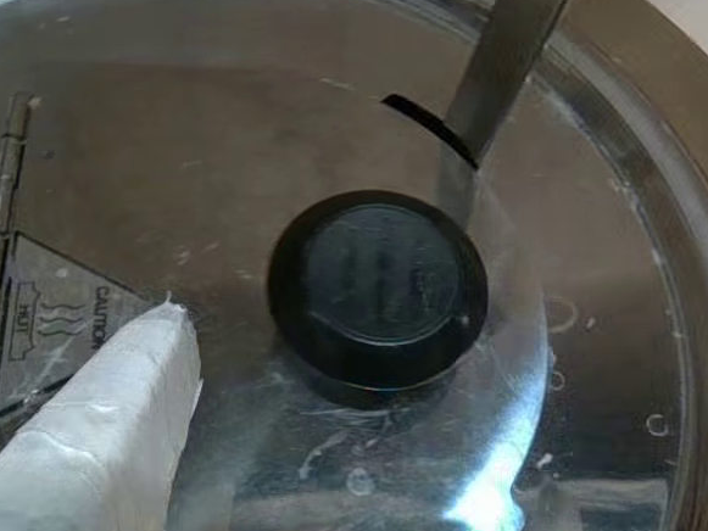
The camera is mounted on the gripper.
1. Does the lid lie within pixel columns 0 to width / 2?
yes
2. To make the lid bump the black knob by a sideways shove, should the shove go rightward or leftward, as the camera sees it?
rightward
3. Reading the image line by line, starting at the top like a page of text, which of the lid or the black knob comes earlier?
the lid
